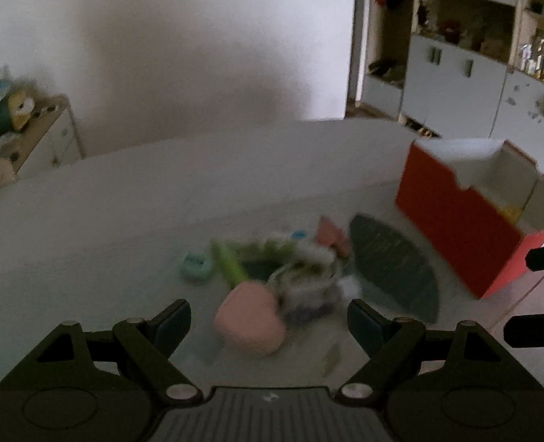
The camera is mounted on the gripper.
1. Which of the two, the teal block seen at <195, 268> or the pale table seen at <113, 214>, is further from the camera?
The pale table.
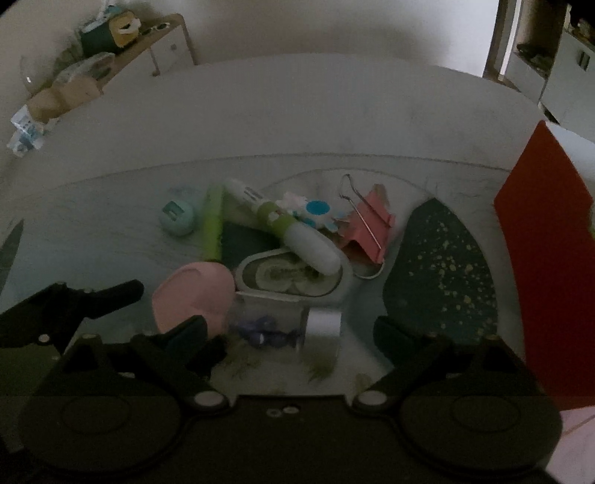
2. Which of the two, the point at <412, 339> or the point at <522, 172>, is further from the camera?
The point at <522, 172>.
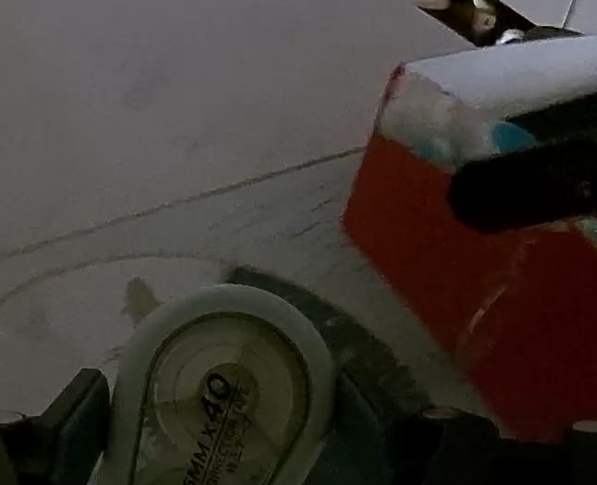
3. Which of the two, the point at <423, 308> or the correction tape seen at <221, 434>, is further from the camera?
The point at <423, 308>.
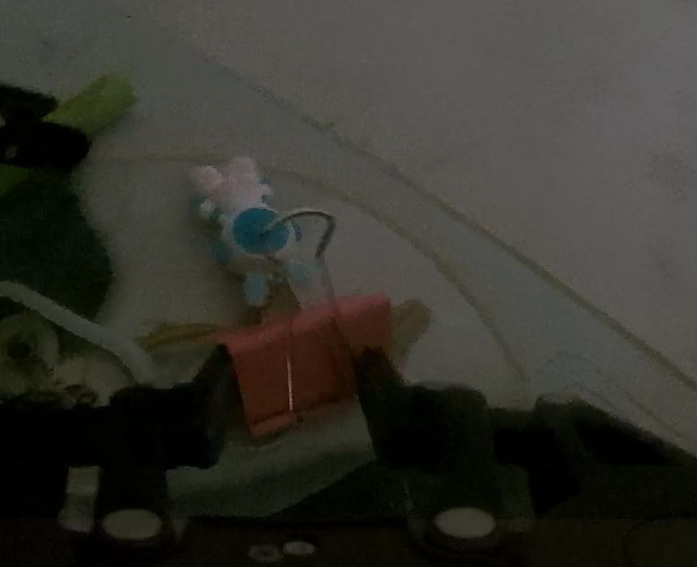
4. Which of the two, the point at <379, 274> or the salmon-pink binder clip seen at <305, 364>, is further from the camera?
The point at <379, 274>.
